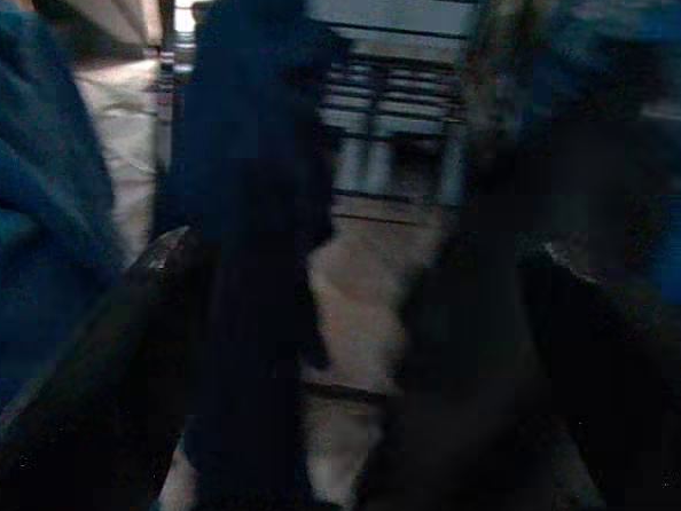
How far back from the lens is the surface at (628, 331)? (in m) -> 0.068 metres
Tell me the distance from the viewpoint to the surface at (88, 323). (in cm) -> 6.4 centimetres
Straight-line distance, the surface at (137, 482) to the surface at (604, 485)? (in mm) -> 69 millimetres
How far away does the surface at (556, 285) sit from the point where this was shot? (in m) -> 0.086 metres
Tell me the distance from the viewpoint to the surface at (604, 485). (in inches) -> 2.8 inches
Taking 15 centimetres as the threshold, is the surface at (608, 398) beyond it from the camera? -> No
